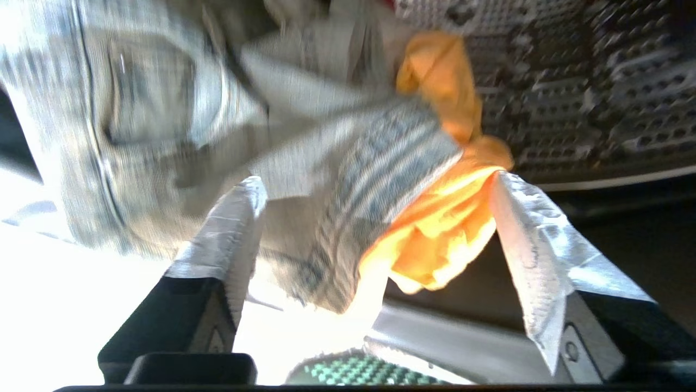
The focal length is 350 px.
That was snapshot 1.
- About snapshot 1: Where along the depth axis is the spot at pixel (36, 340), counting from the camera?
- roughly 485 millimeters
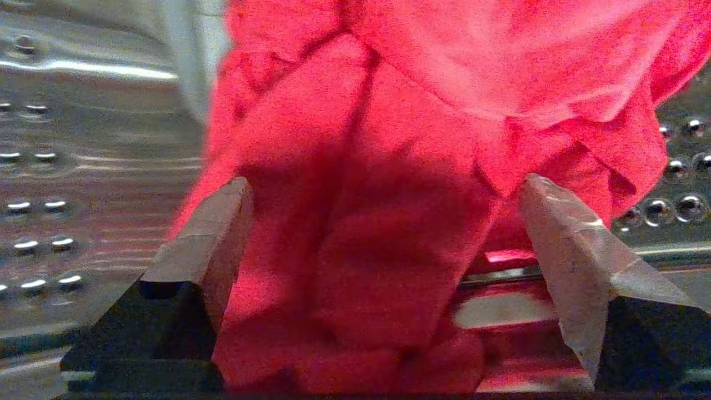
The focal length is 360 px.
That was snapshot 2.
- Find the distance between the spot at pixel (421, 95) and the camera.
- roughly 130 millimeters
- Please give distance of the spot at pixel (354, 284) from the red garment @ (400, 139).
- roughly 54 millimeters
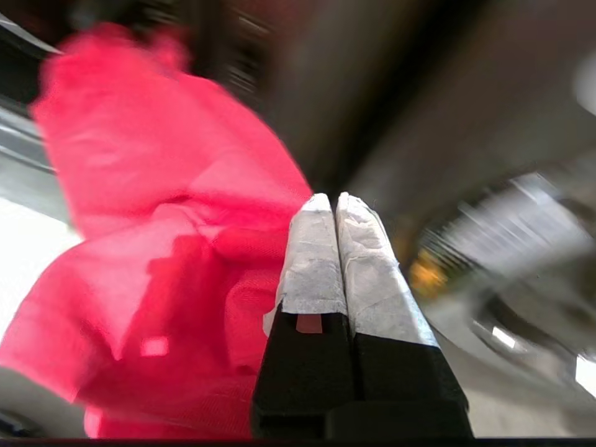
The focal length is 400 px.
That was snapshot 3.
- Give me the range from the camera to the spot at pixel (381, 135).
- roughly 307 millimeters
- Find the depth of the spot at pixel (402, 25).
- roughly 226 millimeters
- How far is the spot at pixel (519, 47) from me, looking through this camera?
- roughly 187 millimeters
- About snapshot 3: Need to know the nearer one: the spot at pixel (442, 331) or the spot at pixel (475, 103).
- the spot at pixel (475, 103)
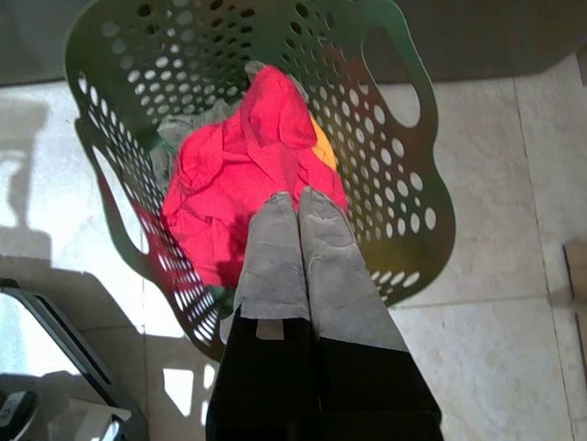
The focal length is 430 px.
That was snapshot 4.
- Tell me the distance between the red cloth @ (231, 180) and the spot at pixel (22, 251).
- roughly 387 millimeters
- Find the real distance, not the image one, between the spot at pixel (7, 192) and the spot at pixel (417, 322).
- roughly 701 millimeters
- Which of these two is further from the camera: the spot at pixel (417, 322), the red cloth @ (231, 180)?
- the spot at pixel (417, 322)
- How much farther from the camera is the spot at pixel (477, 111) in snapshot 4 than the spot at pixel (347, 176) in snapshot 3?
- 440 millimeters
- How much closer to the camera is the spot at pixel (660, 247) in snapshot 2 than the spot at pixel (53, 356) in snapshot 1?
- 347 millimeters
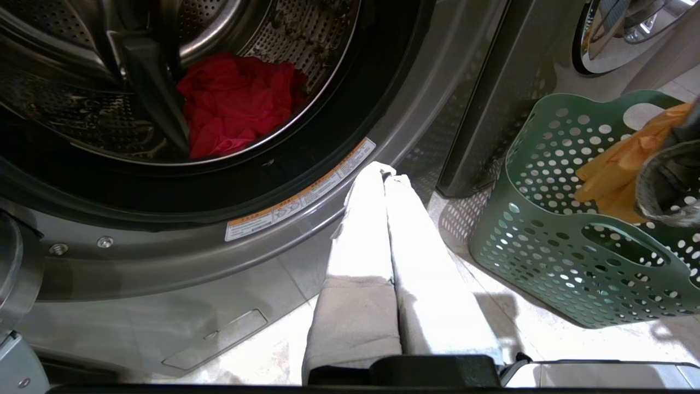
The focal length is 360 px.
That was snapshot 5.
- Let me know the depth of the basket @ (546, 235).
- roughly 562 millimeters
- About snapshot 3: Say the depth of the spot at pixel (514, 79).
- roughly 199 millimeters
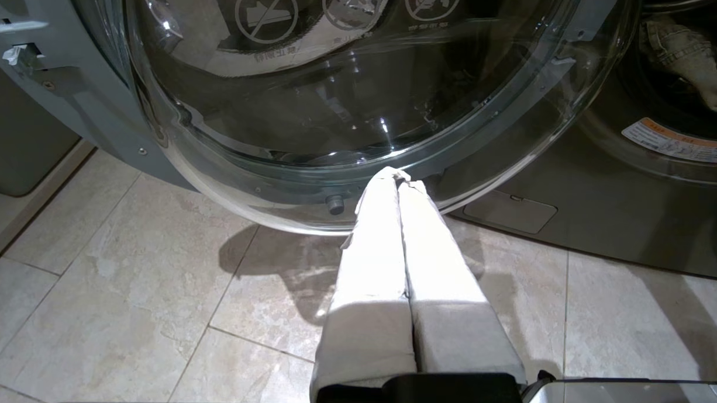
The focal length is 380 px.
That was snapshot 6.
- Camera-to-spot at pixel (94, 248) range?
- roughly 795 millimeters
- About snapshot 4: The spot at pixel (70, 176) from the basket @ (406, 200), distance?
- roughly 513 millimeters
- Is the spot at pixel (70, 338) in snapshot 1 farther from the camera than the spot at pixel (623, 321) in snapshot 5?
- no
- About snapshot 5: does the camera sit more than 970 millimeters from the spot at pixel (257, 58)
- no
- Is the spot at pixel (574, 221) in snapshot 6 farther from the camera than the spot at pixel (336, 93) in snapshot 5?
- yes
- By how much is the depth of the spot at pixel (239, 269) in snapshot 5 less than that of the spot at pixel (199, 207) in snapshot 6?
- 370 millimeters
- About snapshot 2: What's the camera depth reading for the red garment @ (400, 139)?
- roughly 129 millimeters
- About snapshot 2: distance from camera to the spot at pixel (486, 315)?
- roughly 135 millimeters
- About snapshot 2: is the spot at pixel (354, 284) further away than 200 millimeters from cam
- no
